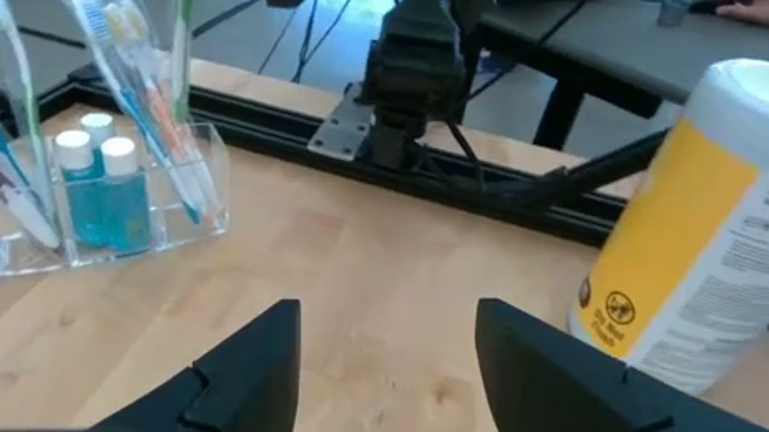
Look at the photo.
1. How far from the tips of my gripper is the yellow-and-white canister seen at 708,226, in cm? Answer in JSON.
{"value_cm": 28.1}
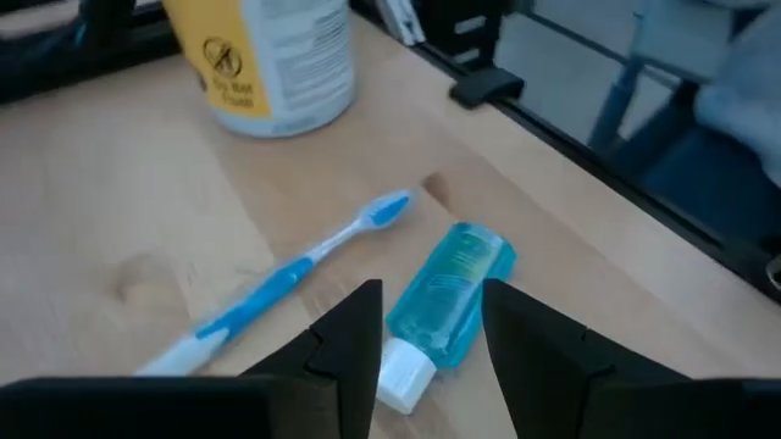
2. How far from the tips of my gripper is the blue tube seen at 448,293, in cm? Answer in JSON.
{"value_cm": 6.0}
